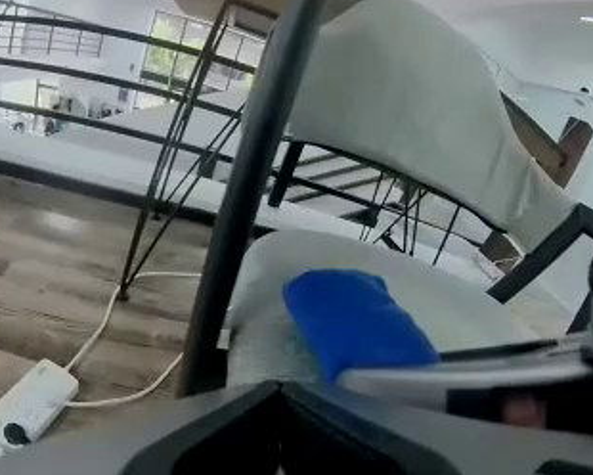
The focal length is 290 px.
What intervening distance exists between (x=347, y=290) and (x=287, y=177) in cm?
109.0

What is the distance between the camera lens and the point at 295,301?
0.154 m

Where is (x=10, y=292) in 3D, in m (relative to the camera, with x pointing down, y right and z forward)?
(0.127, -0.669, 0.490)

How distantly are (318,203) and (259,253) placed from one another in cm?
247.4

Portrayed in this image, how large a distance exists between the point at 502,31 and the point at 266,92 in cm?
456.1

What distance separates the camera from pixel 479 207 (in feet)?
1.494

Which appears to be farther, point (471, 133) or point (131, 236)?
point (131, 236)

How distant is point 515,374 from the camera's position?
66 mm

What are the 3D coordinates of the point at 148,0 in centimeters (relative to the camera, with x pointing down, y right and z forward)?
(-95.5, -57.0, 88.0)

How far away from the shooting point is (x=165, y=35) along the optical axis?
945mm

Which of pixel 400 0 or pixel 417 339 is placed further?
pixel 400 0

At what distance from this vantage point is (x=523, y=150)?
0.413 m

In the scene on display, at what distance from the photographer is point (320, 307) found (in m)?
0.145

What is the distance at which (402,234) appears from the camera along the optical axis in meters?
1.080

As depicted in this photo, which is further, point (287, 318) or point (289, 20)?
point (287, 318)

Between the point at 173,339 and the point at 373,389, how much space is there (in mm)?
626

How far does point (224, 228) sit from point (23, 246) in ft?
2.869

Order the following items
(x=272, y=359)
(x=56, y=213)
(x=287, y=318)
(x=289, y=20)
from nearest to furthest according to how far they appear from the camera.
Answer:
(x=289, y=20), (x=272, y=359), (x=287, y=318), (x=56, y=213)

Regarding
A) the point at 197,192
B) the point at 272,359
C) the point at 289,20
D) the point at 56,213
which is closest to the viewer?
the point at 289,20

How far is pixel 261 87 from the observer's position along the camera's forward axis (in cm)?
11.9

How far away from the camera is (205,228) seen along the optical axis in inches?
42.65

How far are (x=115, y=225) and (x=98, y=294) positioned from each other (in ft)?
1.099

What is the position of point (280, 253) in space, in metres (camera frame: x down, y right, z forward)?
(0.015, -0.015, 0.266)
